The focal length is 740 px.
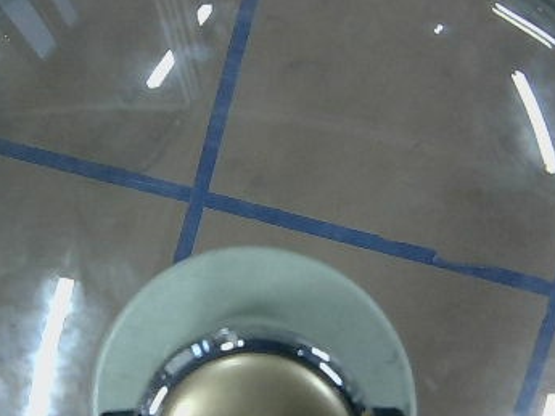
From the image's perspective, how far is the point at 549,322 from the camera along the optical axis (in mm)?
468

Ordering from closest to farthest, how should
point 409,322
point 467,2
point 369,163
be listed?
point 467,2
point 369,163
point 409,322

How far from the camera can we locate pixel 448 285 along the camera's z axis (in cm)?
47.9

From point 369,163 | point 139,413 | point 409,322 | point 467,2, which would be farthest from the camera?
point 409,322

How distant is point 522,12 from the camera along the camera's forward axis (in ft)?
0.665

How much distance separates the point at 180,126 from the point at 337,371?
0.299m

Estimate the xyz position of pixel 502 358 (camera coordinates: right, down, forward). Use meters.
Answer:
(0.135, 0.091, 0.473)

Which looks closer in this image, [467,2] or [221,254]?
[221,254]

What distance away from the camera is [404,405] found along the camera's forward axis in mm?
164

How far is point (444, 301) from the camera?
48.0cm

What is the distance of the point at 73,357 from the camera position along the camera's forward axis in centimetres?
27.7

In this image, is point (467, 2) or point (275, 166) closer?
point (467, 2)

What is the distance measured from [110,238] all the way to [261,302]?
234mm

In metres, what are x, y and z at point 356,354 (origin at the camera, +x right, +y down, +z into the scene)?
(0.017, 0.031, 0.163)

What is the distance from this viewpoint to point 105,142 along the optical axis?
397mm

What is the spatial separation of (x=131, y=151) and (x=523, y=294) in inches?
10.00

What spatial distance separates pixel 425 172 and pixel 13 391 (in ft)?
0.912

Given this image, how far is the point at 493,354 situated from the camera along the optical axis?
47.5cm

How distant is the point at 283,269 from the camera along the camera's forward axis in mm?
163

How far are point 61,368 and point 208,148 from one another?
0.205 meters

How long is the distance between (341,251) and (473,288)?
88mm

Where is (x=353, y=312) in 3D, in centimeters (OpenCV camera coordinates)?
(1.6, 2.2, 16.4)

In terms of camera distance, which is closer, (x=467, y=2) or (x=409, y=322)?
(x=467, y=2)
